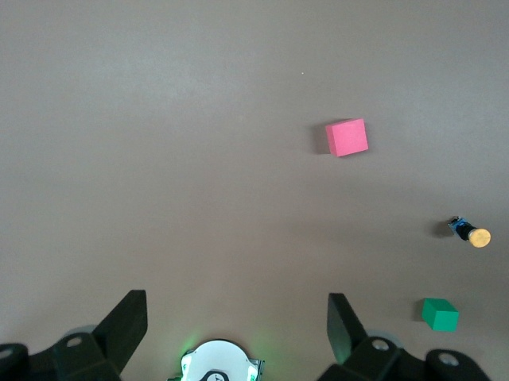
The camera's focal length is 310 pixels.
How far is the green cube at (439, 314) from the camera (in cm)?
71.0
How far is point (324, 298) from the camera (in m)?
0.71
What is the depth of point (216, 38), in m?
0.60
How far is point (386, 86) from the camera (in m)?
0.61
